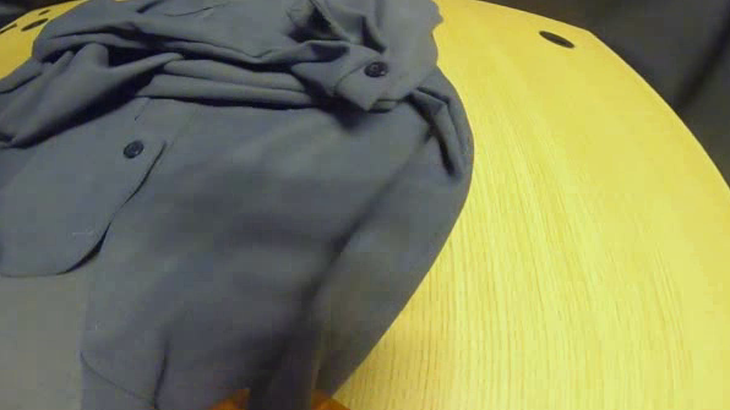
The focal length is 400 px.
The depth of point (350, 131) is 9in.
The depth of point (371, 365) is 6in.
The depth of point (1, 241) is 6in.
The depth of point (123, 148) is 8in.
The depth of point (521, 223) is 8in.
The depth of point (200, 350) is 5in.
